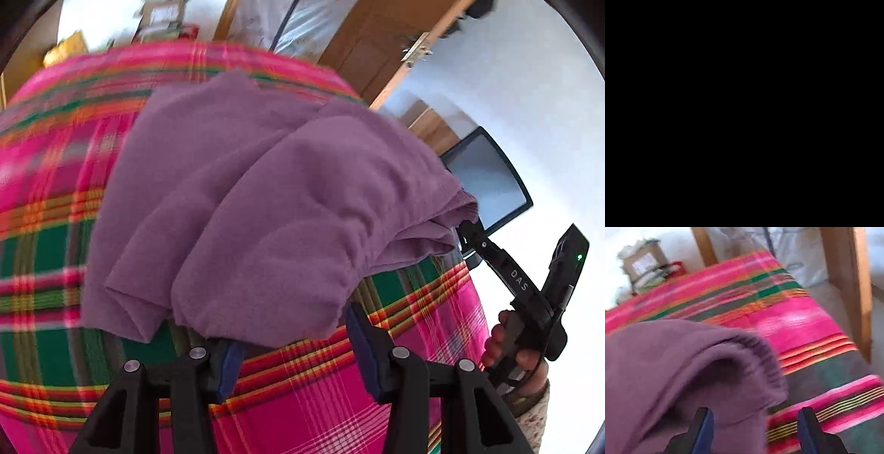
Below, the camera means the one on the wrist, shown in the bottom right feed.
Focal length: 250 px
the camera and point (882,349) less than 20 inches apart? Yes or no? No
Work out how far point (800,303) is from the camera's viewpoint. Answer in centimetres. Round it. 31 centimetres
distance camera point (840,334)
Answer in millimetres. 243 millimetres
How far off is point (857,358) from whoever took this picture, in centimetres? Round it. 21 centimetres
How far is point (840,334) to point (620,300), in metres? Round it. 1.33 metres
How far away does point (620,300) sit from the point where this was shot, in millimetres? 1278 millimetres
